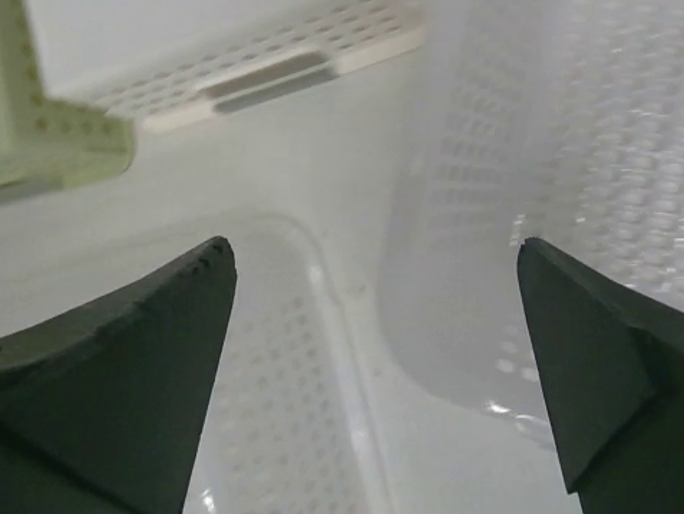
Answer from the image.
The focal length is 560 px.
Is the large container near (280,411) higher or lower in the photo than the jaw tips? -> Lower
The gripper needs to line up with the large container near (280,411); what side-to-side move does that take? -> Left 62 millimetres
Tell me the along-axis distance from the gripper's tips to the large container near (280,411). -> 30 millimetres
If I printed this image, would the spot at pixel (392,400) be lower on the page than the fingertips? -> Yes
